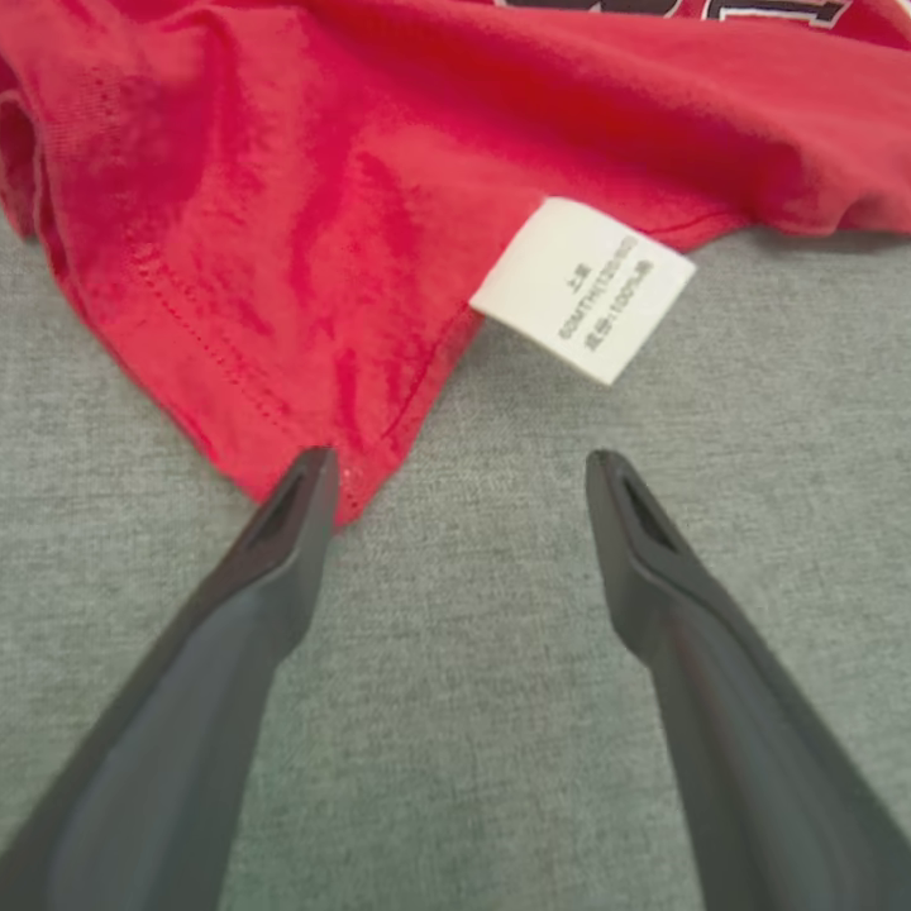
object width the small white tag ... 3.0 centimetres
